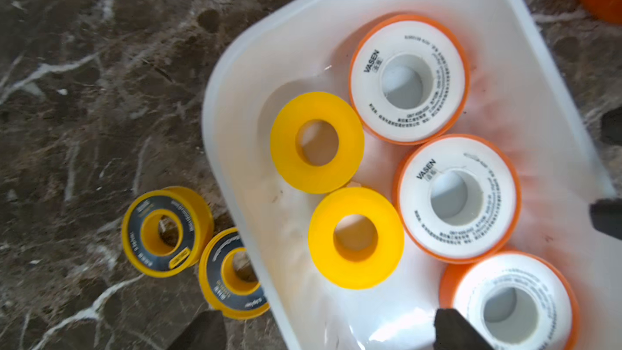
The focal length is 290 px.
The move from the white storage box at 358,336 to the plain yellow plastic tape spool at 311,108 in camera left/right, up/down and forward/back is 3.1 cm to the left, 14.3 cm up and 2.4 cm back.
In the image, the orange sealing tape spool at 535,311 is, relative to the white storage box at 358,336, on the right.
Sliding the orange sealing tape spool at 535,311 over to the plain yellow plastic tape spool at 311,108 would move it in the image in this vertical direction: up.
